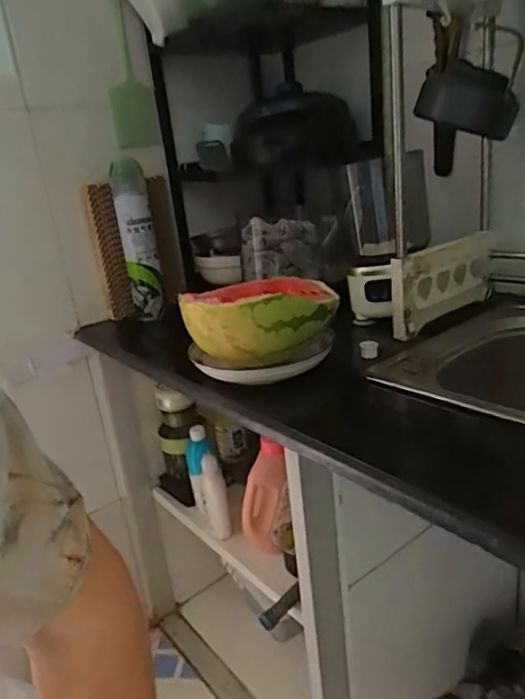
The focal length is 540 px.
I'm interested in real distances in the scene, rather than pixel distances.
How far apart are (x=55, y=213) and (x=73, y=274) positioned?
12.1 centimetres

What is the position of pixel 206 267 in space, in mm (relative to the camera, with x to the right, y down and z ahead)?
(-121, -177, 1157)

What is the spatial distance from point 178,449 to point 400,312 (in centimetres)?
59.5

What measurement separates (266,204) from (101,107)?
36.8 centimetres

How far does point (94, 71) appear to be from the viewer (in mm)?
1036

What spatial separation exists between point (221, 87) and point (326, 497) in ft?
2.895

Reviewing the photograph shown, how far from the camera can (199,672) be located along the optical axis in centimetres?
118.7

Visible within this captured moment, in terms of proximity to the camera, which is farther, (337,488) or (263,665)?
(263,665)

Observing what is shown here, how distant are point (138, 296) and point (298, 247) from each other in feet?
1.192

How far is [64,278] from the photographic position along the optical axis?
1.078 m

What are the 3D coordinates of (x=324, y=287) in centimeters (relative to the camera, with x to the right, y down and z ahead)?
(8.5, -8.6, 74.2)

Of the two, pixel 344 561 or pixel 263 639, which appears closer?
pixel 344 561

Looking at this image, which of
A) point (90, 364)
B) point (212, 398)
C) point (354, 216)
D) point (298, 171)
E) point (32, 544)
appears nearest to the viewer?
point (32, 544)

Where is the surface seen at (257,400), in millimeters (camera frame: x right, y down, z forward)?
(-7, 71, 751)

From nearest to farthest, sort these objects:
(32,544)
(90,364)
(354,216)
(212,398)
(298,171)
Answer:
(32,544)
(212,398)
(354,216)
(298,171)
(90,364)

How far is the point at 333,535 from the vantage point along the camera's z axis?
0.737 metres

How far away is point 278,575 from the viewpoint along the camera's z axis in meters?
0.978

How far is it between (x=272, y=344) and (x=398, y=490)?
9.84 inches

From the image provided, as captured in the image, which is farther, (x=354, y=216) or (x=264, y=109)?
(x=264, y=109)

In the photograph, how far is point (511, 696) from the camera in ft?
3.097

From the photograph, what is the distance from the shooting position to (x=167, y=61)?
47.80 inches

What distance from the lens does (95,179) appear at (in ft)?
3.352

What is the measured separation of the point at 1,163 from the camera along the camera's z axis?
1036mm
